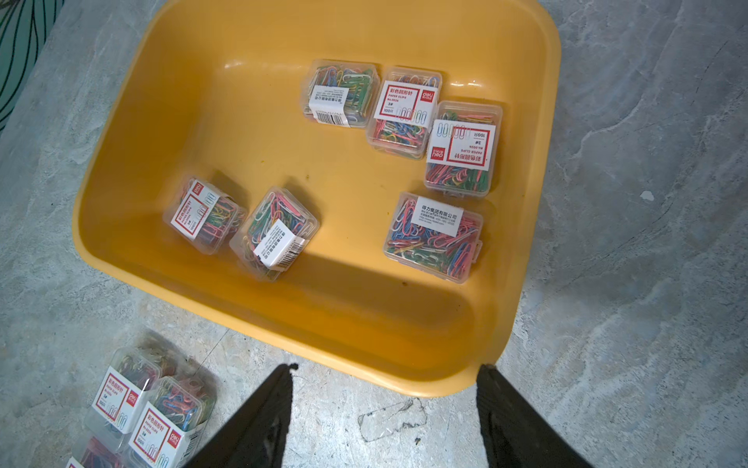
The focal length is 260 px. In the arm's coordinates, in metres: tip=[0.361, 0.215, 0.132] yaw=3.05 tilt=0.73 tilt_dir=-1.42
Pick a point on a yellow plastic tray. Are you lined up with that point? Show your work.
Yellow plastic tray: at (206, 116)
Going straight down, the gripper lands at: (411, 340)
Offset right in the picture ≈ -0.231 m
Offset up in the picture ≈ 0.215 m
Picture right, in the arm's axes = (cos(yaw), sin(yaw)) = (cos(3.05), sin(3.05)) = (-0.996, 0.091)
Picture up, in the arm's axes = (-sin(yaw), cos(yaw)) = (-0.091, -0.996)
Move = offset right × picture right + offset up × picture up = -0.231 × (-0.996, 0.091) + 0.215 × (-0.091, -0.996) = (0.211, -0.235) m
Target = tip + move = (0.361, 0.215) + (0.211, -0.235) = (0.572, -0.020) m
Distance to move = √(0.211² + (-0.235)²) = 0.316 m
Lined up (within 0.02 m)? 0.316 ≥ 0.02, so no
